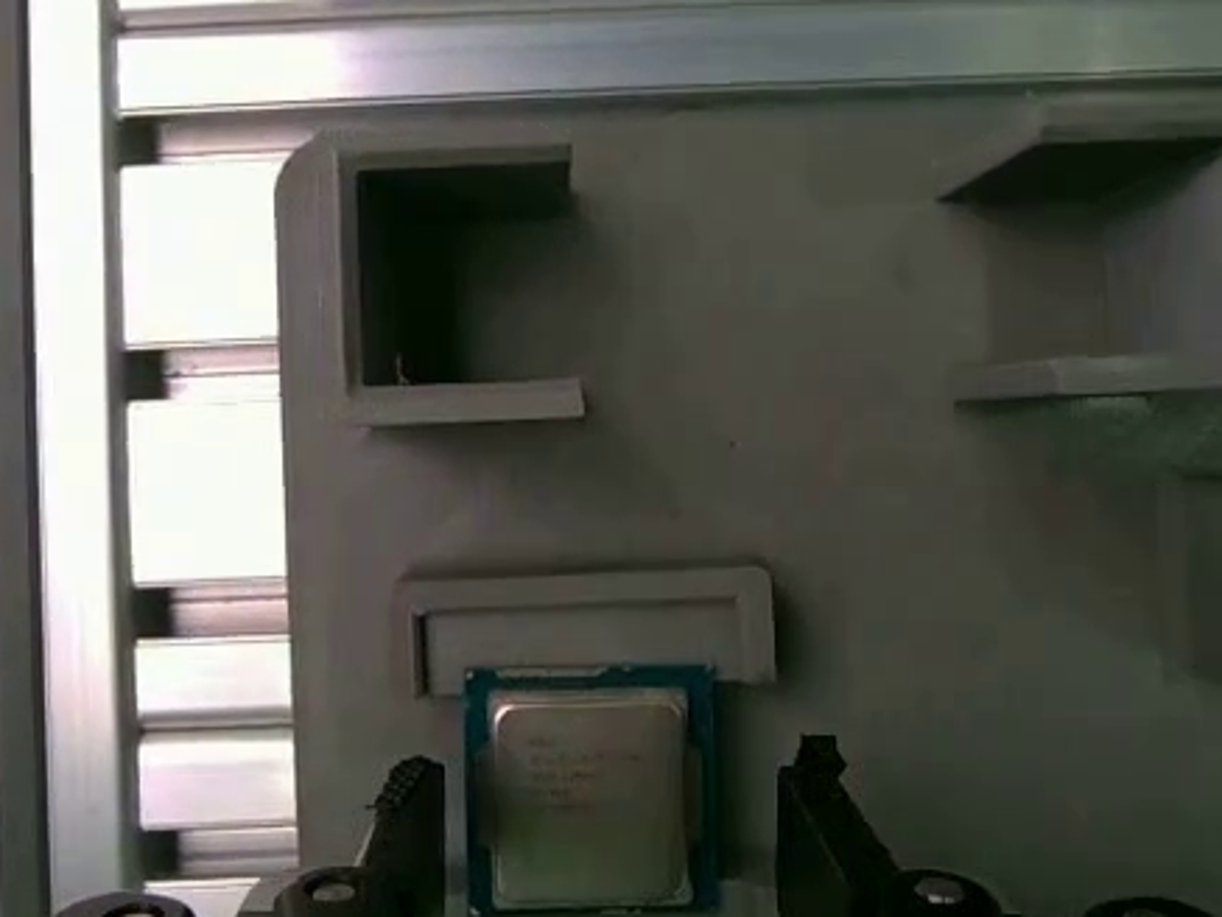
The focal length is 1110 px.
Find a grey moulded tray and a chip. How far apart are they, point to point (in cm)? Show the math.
Grey moulded tray: at (1139, 239), depth ~ 16.9 cm
Chip: at (591, 759), depth ~ 16.4 cm
Gap across the image ~ 11.5 cm
Depth gap = 16.9 - 16.4 = 0.5 cm
Total distance = sqrt(gap across the image**2 + depth gap**2) = sqrt(11.5**2 + 0.5**2) = 11.5 cm
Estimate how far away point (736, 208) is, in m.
0.183
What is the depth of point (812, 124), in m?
0.184
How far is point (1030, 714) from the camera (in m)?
0.179
